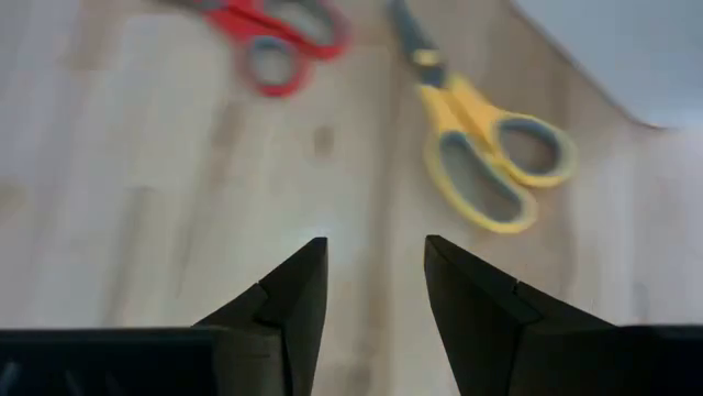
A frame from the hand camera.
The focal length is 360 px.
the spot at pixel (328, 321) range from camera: 21.2 cm
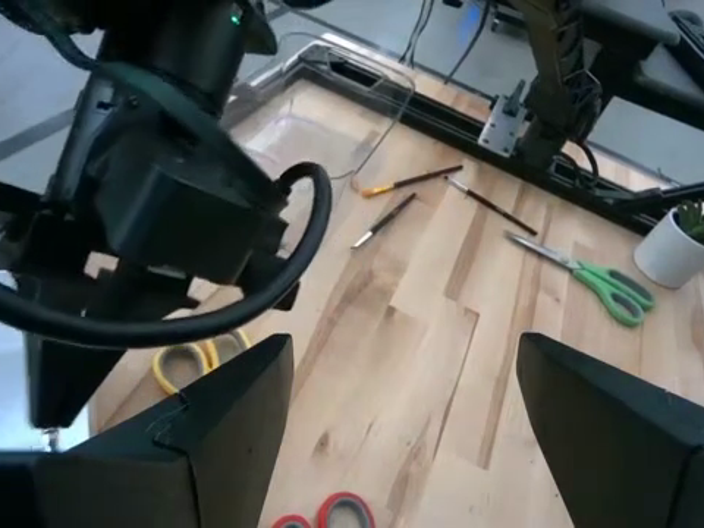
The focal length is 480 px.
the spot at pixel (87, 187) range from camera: 18.2 cm
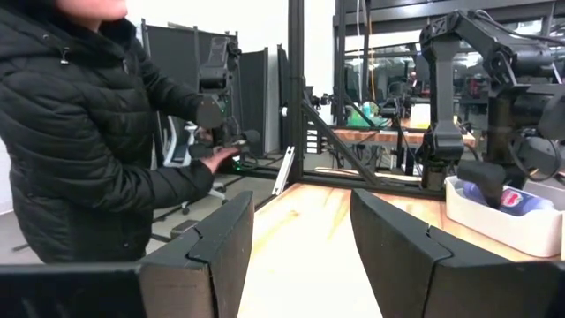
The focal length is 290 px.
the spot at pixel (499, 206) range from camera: 50.4 cm
